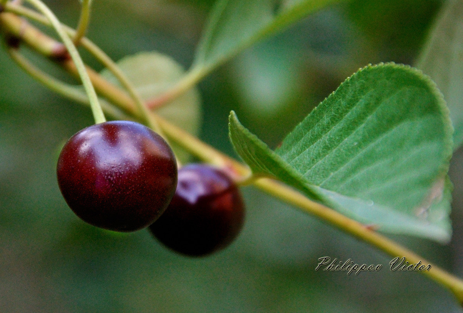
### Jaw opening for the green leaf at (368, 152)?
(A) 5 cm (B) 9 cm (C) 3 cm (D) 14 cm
(C)

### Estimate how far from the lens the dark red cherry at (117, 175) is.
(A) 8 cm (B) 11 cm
(B)

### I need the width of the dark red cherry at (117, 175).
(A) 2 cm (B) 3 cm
(A)

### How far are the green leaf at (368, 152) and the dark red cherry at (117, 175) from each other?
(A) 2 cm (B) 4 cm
(B)

